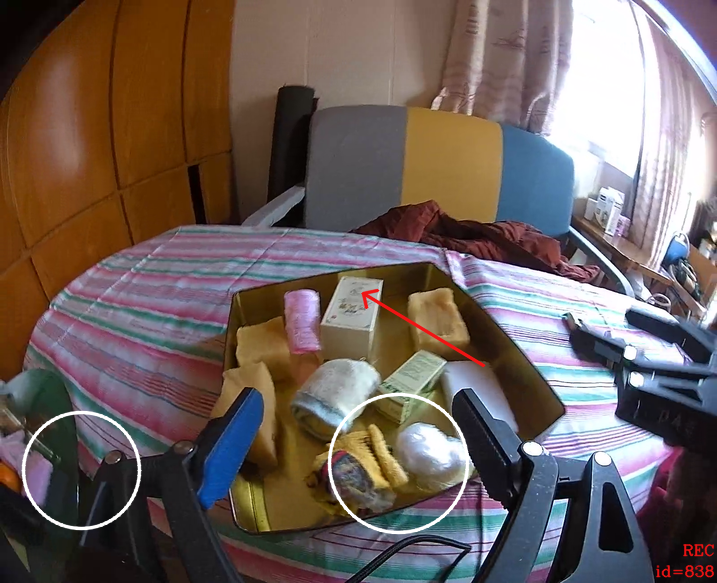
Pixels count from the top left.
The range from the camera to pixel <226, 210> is 47.7 inches.
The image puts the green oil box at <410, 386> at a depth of 9.0 inches.
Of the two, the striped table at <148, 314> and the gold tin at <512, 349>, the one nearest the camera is the gold tin.
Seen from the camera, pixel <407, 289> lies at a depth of 15.2 inches.
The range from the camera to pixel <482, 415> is 3.5 inches.
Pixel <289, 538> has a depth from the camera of 5.9 inches.
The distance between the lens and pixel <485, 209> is 35.8 inches.
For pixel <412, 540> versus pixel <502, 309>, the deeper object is pixel <502, 309>.
